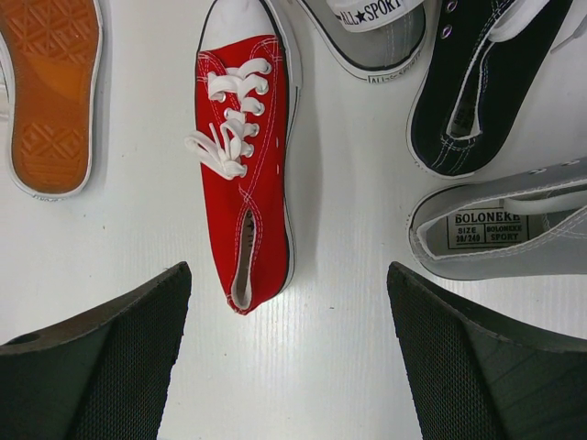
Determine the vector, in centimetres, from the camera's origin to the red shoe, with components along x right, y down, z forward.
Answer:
(-3.2, -11.3, 26.0)
